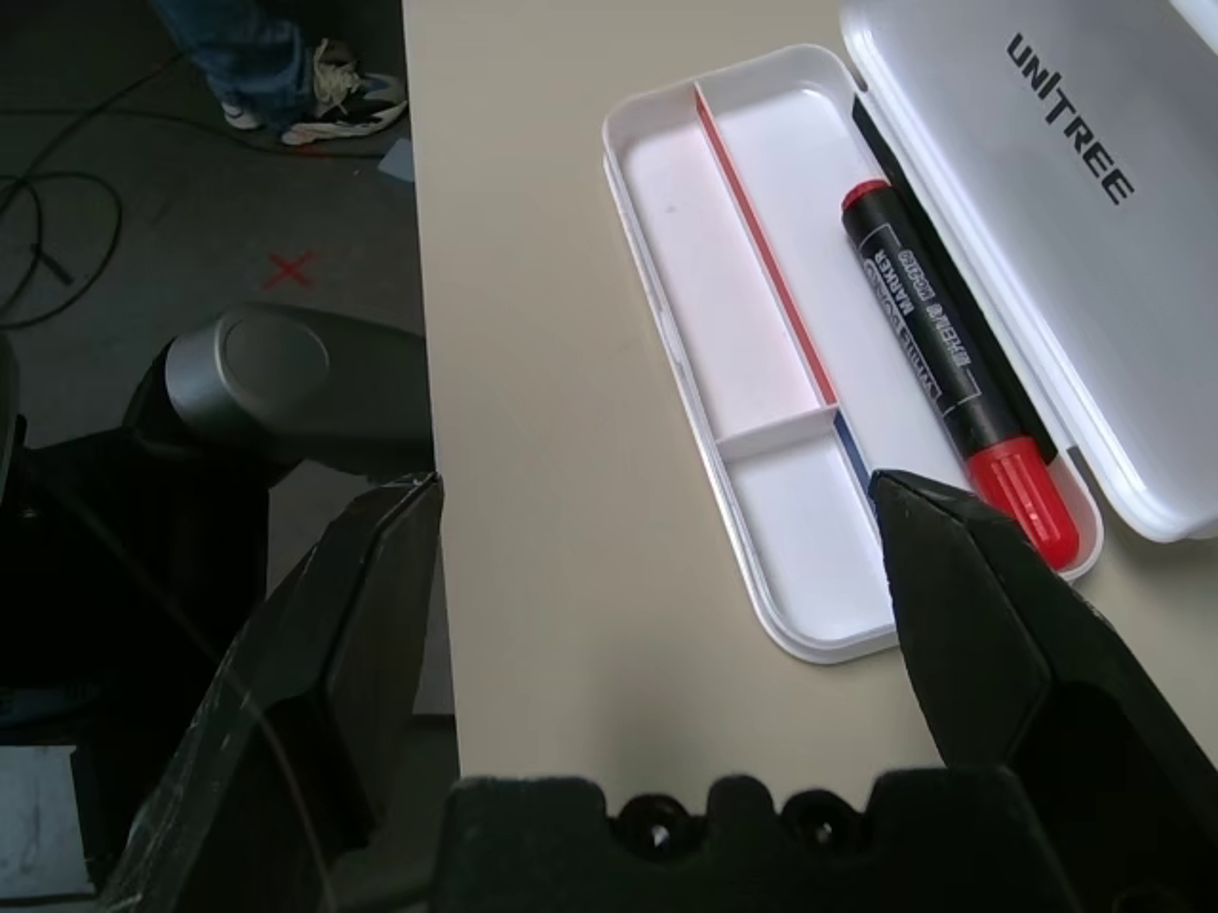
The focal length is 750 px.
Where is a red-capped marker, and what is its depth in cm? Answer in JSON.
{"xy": [1009, 474], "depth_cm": 18.8}
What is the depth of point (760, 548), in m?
0.204
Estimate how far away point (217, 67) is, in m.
1.252
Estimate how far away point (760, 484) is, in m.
0.210
